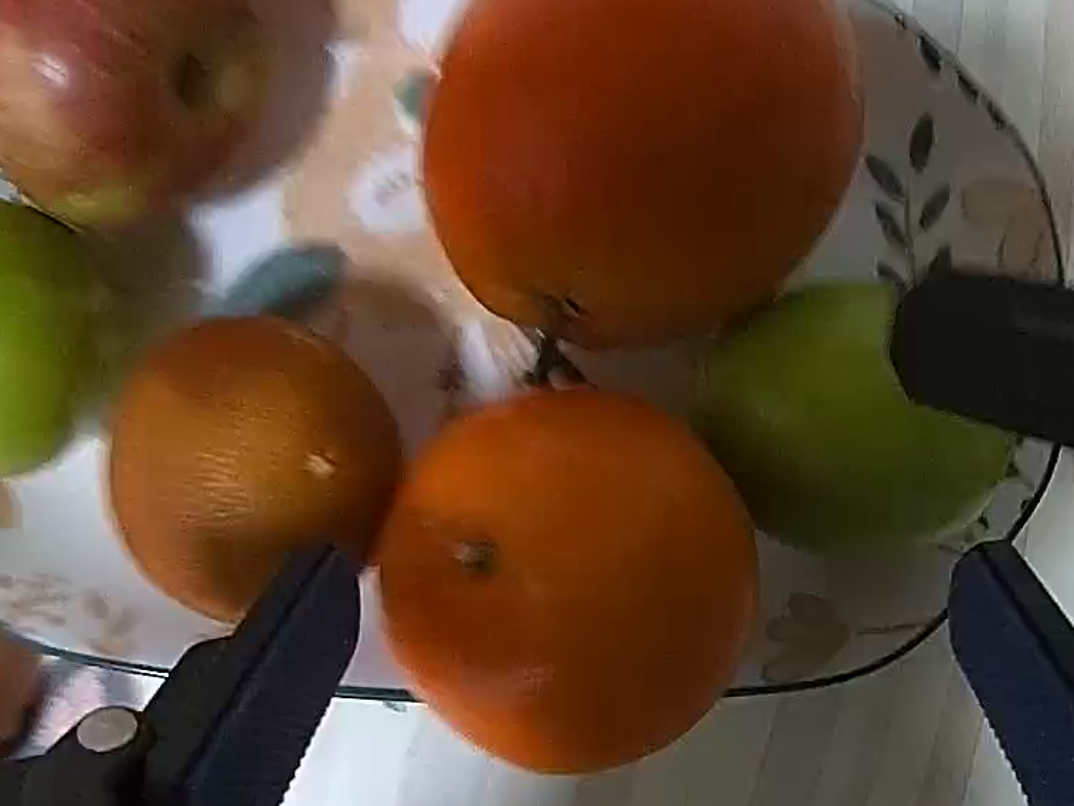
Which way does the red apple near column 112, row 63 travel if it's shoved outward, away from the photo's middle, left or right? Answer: Left.
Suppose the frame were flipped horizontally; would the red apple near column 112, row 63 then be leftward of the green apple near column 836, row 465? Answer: No.
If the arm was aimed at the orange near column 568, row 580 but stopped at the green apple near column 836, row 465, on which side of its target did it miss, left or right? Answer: Right.
